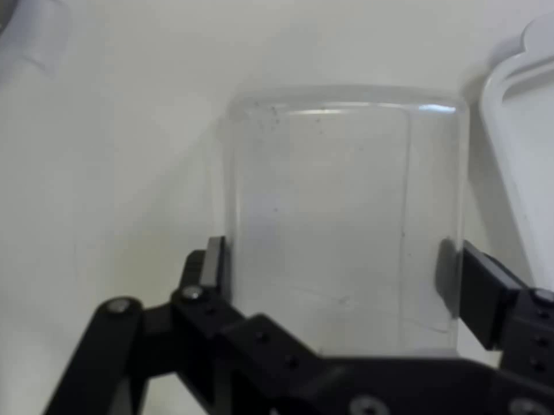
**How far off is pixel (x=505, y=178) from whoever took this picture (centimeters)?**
Around 18.8 centimeters

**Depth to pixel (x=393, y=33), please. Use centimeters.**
Around 19.5 centimeters

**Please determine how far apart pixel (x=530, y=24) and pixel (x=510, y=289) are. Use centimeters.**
Around 12.2 centimeters

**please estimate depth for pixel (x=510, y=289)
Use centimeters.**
Around 13.0 centimeters

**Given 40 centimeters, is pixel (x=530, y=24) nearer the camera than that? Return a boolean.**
True

